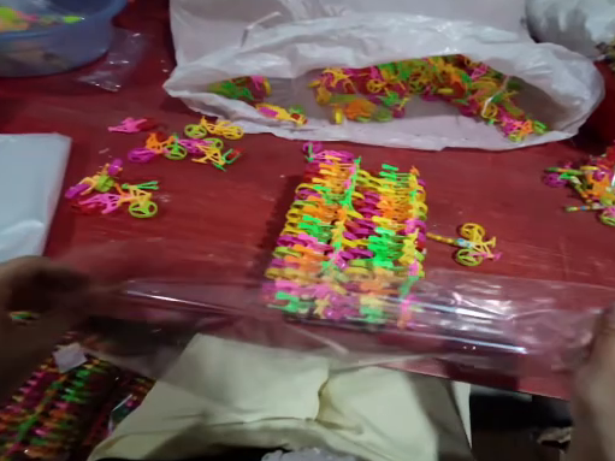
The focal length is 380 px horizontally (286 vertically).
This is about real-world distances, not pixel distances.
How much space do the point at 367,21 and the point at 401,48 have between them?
0.057 metres

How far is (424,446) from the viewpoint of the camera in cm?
40.4

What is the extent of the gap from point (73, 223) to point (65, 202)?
0.039 meters

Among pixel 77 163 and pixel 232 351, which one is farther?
pixel 77 163

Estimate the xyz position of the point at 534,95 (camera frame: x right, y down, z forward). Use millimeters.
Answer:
(407, -320, 625)

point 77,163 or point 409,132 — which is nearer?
point 77,163

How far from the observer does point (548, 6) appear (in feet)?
2.568

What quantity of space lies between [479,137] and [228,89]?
0.430 meters

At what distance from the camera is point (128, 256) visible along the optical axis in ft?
1.381

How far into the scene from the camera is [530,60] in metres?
0.455

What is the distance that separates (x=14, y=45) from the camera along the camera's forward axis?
553 millimetres

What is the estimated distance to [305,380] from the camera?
1.525 ft

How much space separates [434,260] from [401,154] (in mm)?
237

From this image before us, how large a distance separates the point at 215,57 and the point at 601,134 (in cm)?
63.9

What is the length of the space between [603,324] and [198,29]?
0.695m

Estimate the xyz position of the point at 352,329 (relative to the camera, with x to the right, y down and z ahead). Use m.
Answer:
(0.033, 0.093, 0.274)

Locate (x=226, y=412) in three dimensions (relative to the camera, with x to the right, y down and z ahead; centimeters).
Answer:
(-7.9, 23.9, 40.2)

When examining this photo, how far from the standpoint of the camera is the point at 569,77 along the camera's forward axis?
50.9 cm

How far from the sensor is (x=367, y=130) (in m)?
0.599

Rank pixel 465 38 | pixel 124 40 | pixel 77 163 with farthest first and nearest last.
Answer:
pixel 124 40 → pixel 77 163 → pixel 465 38

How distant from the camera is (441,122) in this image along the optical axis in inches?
24.76

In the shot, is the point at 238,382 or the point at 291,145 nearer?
the point at 238,382

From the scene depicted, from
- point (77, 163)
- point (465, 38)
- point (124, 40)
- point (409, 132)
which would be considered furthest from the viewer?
point (124, 40)
